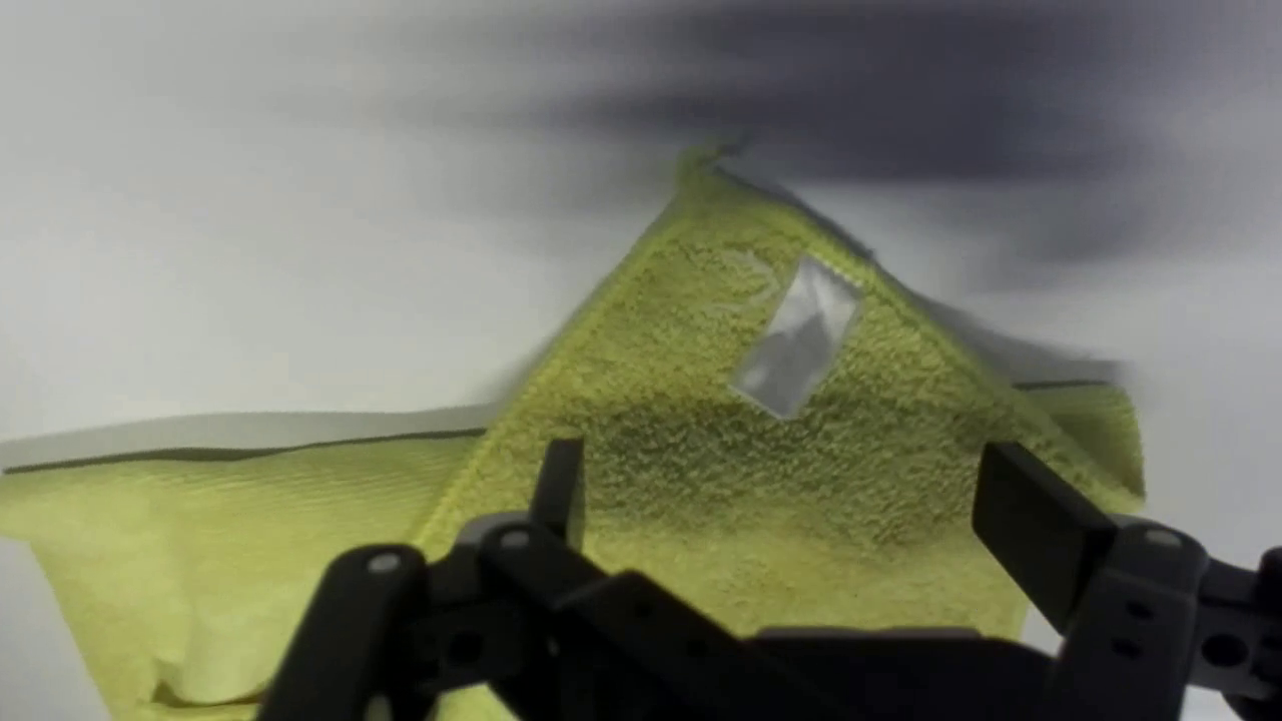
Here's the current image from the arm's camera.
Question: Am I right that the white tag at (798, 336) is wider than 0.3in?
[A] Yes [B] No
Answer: [A] Yes

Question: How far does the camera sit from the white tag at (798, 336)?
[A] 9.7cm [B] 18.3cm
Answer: [B] 18.3cm

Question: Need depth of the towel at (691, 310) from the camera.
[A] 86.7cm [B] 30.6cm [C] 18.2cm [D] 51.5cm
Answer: [C] 18.2cm

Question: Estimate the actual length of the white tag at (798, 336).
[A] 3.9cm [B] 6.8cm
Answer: [A] 3.9cm

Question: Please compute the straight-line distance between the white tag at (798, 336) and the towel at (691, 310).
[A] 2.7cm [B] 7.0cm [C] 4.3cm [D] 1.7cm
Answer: [A] 2.7cm

